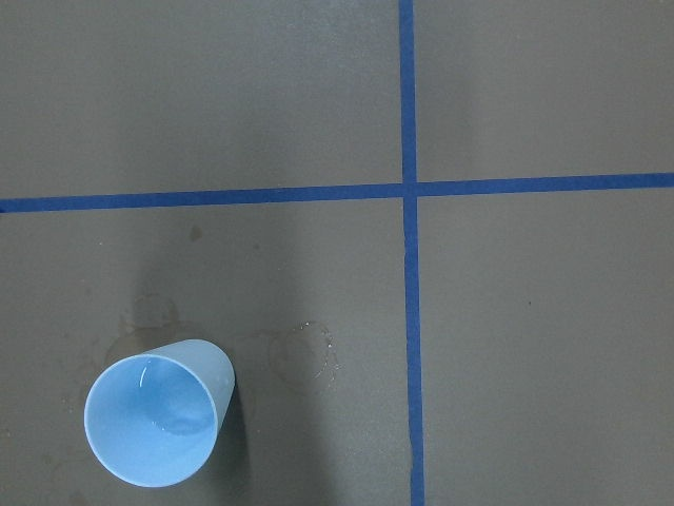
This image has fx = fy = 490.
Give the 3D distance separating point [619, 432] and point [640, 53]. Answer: 26.7 centimeters
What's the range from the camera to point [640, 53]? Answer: 33.3 centimeters
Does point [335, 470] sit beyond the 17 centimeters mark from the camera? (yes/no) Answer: Yes
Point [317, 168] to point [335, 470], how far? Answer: 22.1 centimeters
